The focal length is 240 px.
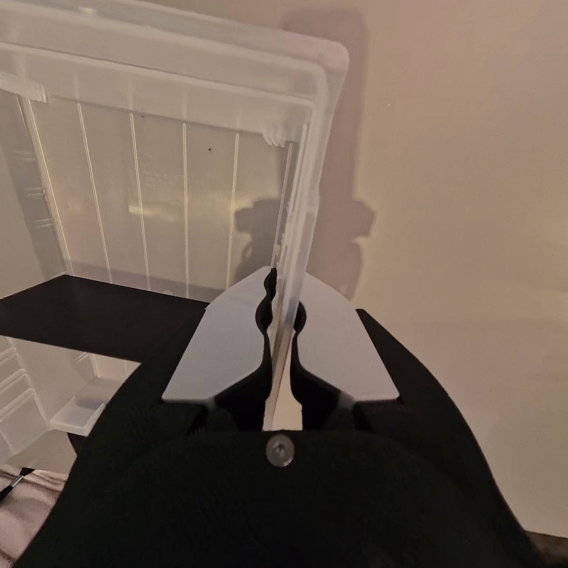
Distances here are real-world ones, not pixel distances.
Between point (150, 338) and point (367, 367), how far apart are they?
0.146 metres

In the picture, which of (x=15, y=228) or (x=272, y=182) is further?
(x=15, y=228)

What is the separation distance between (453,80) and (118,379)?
37.4 centimetres

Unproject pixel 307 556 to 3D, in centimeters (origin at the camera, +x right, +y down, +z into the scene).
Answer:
(0.4, 4.3, 3.8)

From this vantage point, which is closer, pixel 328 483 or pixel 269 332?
pixel 328 483

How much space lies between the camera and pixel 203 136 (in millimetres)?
155

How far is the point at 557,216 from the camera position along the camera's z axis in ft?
0.503

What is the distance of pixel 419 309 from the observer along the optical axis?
0.192 metres

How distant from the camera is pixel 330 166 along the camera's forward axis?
0.506 feet

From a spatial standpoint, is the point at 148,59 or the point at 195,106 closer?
the point at 148,59

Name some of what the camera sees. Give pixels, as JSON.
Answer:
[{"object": "clear plastic bin", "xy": [153, 89]}]

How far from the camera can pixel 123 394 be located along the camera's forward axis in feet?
0.214

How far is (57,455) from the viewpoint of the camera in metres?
0.361

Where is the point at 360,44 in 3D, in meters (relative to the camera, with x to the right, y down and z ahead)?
(0.041, -0.129, 0.128)

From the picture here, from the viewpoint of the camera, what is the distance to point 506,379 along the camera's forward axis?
0.696ft

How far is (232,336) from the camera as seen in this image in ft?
0.274

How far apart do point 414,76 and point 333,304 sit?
137 mm

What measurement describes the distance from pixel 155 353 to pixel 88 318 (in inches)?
5.19
